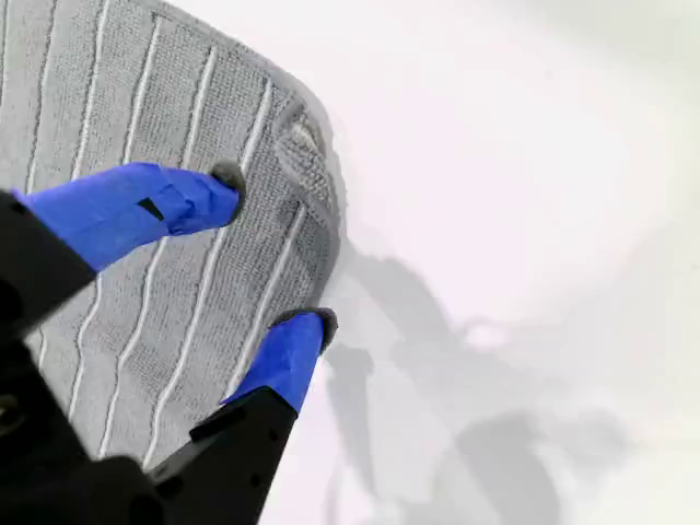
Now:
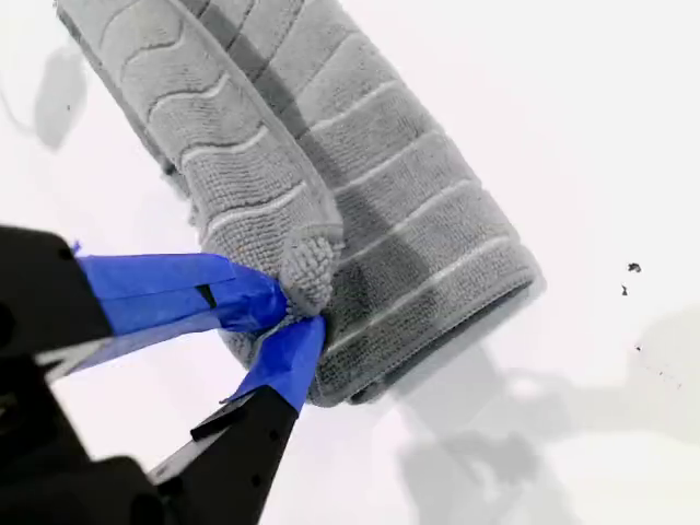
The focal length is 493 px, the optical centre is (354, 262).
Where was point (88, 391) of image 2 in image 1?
out of view
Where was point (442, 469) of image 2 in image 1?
out of view
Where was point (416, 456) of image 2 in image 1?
out of view
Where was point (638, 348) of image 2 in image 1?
out of view
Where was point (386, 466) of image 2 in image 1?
out of view
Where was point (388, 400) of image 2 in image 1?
out of view
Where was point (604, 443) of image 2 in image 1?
out of view
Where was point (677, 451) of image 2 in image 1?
out of view
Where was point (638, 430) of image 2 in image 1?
out of view
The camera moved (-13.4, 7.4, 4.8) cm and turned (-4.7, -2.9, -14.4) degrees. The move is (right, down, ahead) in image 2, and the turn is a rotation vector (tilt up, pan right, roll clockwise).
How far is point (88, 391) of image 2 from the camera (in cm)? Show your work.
In image 1: out of view, so can't triangulate
Depth ≈ 35.7 cm
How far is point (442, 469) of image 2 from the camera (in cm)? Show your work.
In image 1: out of view, so can't triangulate
Depth ≈ 21.6 cm
